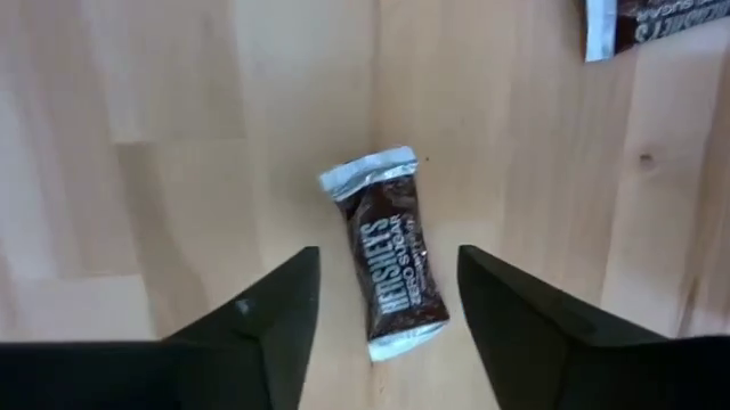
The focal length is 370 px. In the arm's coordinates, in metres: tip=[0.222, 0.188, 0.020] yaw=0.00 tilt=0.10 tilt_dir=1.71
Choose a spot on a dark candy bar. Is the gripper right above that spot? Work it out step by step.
Dark candy bar: pixel (394, 289)
Going straight down, the gripper lands at: (396, 250)
Error right in the image ~ 0.000 m
Error up in the image ~ -0.014 m
Image right, in the arm's axes = (cos(yaw), sin(yaw)) = (cos(0.00), sin(0.00)) = (1.000, 0.000)
Image up, in the arm's axes = (-sin(yaw), cos(yaw)) = (0.000, 1.000)
Move = error right * image right + error up * image up = 0.000 * (1.000, 0.000) + (-0.014) * (0.000, 1.000) = (0.000, -0.014) m
New position = tip + move = (0.222, 0.188) + (0.000, -0.014) = (0.222, 0.174) m
Distance to move = sqrt(0.000**2 + (-0.014)**2) = 0.014 m
Lined up (within 0.02 m)? 0.014 < 0.02, so yes
